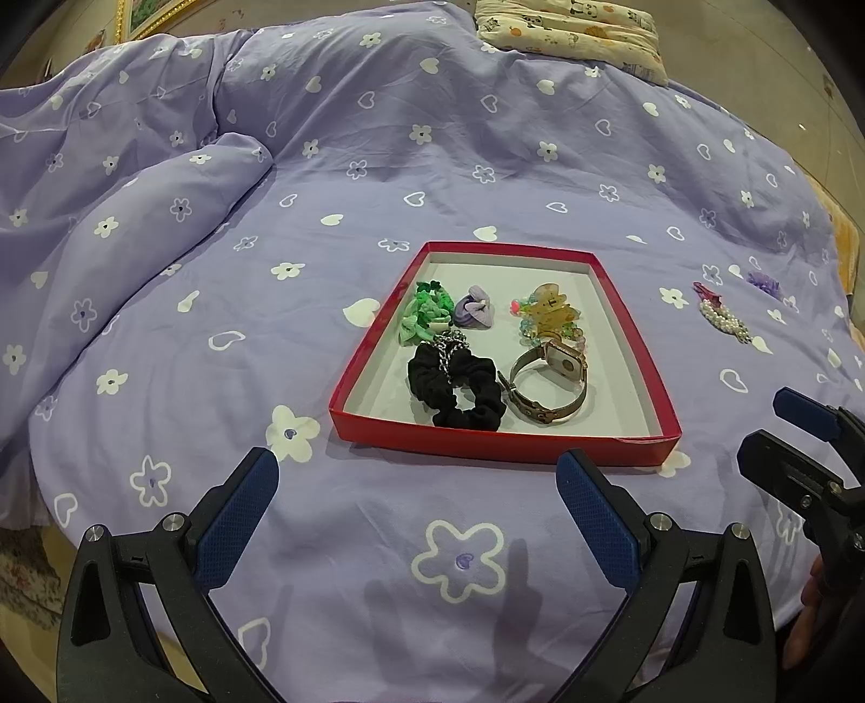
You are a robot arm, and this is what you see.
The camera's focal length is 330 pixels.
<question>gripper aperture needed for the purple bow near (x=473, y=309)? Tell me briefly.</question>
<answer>That'd be about 35 mm.</answer>
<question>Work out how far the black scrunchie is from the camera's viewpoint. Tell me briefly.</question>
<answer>Around 212 mm.</answer>
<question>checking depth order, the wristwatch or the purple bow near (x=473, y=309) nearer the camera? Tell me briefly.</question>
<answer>The wristwatch is in front.</answer>
